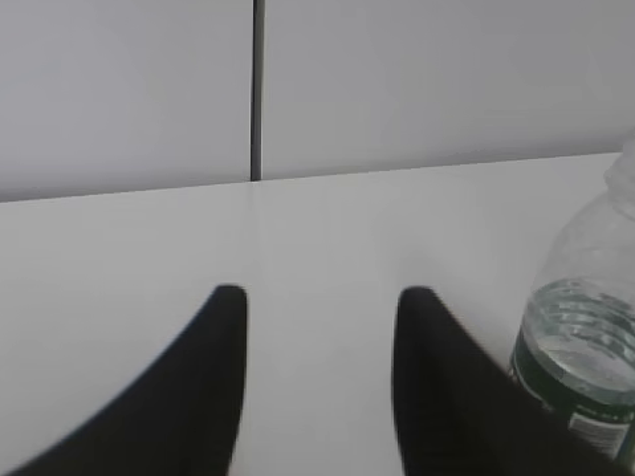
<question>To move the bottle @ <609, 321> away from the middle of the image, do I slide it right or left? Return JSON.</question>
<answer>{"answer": "right"}</answer>
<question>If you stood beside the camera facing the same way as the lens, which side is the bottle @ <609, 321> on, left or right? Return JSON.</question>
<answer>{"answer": "right"}</answer>
